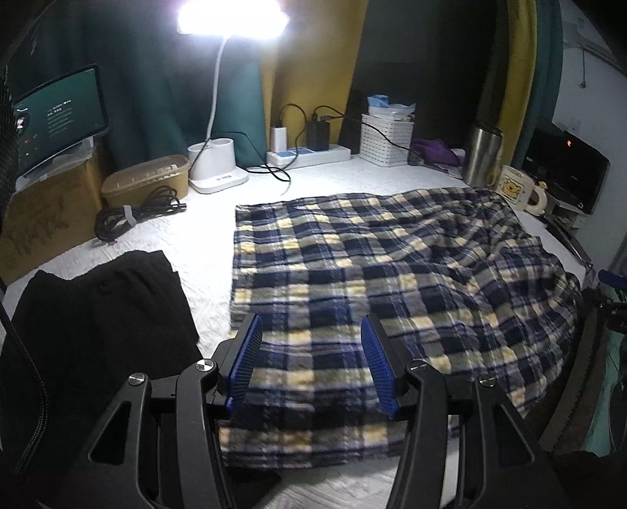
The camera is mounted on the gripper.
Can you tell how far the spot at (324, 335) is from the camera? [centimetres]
around 17.0 centimetres
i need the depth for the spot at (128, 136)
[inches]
around 12.3 inches
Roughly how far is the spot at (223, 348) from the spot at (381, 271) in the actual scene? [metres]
around 0.162 metres
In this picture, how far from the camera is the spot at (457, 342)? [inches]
around 6.0 inches
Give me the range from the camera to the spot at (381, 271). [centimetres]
around 21.3 centimetres
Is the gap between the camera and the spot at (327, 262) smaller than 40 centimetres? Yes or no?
yes
